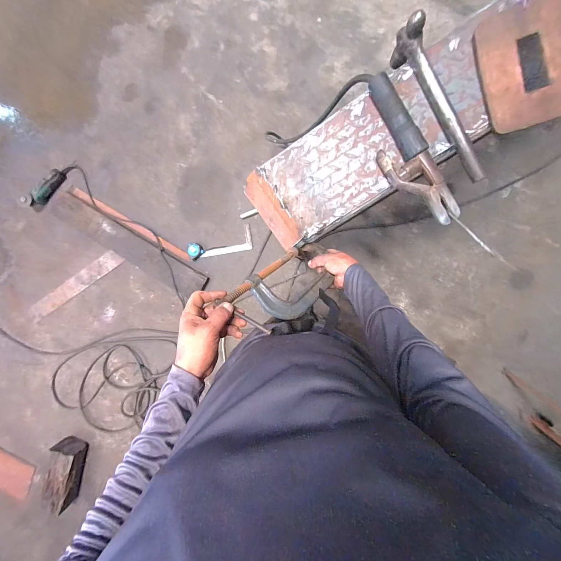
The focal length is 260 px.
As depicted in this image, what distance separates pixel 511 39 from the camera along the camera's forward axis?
1.597 feet

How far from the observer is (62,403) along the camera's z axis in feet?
5.56

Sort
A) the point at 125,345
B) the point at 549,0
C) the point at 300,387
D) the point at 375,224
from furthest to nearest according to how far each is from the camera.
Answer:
the point at 125,345
the point at 375,224
the point at 549,0
the point at 300,387

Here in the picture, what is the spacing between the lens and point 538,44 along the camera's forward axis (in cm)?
48.4

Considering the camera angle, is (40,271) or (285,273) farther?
(40,271)

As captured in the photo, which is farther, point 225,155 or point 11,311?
point 11,311

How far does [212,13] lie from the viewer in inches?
50.20

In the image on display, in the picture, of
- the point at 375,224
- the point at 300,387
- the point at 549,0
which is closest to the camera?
the point at 300,387

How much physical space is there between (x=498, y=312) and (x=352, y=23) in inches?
61.72

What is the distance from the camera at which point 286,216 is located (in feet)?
1.89

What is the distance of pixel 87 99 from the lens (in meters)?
1.41

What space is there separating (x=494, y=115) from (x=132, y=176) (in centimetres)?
159.0

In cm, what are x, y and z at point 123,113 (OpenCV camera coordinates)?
(-83.5, -88.6, 140.1)

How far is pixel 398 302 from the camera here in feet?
4.37

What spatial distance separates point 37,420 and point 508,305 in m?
2.82

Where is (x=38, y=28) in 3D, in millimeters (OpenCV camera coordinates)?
(-1253, -1307, 1364)

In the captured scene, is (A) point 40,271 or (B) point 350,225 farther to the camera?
(A) point 40,271

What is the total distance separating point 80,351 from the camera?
63.95 inches

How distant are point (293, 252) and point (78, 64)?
172.3cm

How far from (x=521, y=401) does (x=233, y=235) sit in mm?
1622

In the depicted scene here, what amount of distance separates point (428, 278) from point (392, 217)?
1.170 feet

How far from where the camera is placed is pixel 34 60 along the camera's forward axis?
1391 mm

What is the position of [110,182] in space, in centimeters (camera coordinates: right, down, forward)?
(-96.1, -55.6, 149.0)
